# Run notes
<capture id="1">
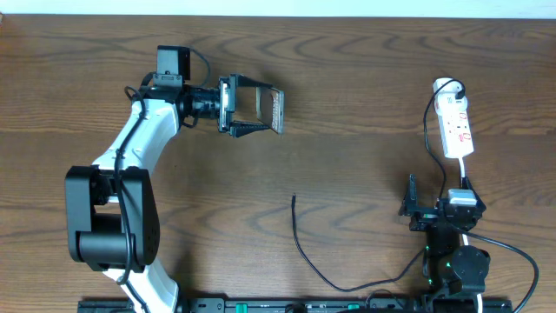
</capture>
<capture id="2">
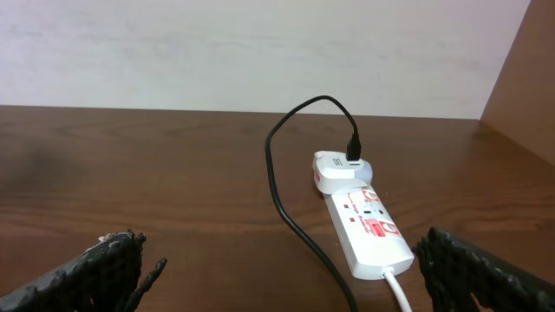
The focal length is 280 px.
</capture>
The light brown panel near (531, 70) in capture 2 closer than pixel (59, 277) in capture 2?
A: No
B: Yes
A
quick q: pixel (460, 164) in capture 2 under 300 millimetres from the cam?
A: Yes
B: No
B
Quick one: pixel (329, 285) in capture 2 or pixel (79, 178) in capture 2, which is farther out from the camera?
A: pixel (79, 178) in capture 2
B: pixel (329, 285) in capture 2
A
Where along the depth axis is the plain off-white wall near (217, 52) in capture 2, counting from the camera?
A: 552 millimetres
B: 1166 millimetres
A
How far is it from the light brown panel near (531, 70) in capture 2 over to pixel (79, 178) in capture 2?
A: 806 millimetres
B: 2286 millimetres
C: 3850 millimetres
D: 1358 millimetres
A
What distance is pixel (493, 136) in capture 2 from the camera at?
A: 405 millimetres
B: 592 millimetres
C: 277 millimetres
B
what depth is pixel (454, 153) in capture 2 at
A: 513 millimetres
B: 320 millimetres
A
